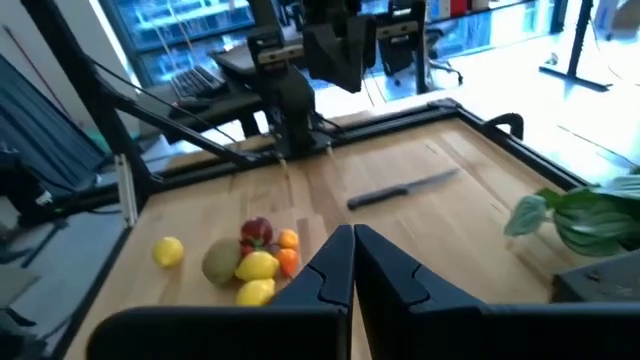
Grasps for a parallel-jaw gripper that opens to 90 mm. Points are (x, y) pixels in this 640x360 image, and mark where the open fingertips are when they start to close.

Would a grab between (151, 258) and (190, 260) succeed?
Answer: Yes

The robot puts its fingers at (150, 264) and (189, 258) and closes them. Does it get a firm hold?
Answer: Yes

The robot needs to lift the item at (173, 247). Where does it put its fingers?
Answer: [[151, 270], [191, 246]]

